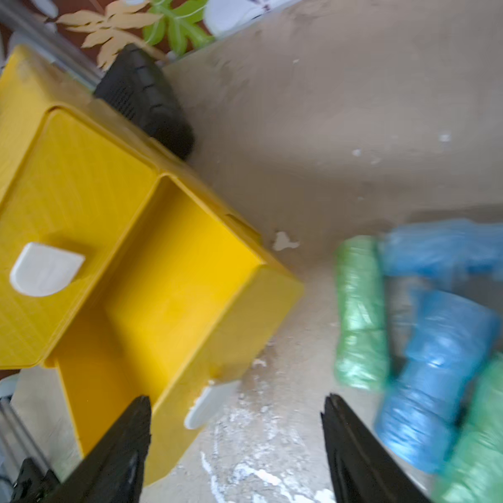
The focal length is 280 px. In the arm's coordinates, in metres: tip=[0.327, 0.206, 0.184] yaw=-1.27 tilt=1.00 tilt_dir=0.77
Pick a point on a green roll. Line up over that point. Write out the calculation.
Green roll: pixel (364, 355)
Going straight down, the gripper lands at: (362, 389)
Error right in the image ≈ 0.013 m
Error up in the image ≈ 0.022 m
Image right, in the arm's axes = (cos(yaw), sin(yaw)) = (cos(-1.27), sin(-1.27)) = (0.296, -0.955)
Image up, in the arm's axes = (-sin(yaw), cos(yaw)) = (0.955, 0.296)
Move = error right × image right + error up × image up = 0.013 × (0.296, -0.955) + 0.022 × (0.955, 0.296) = (0.025, -0.006) m
Goal = tip + move = (0.327, 0.206) + (0.025, -0.006) = (0.352, 0.200) m
Distance to move = √(0.025² + (-0.006)²) = 0.026 m
Lined up before moving (within 0.02 m)? 0.026 ≥ 0.02, so no
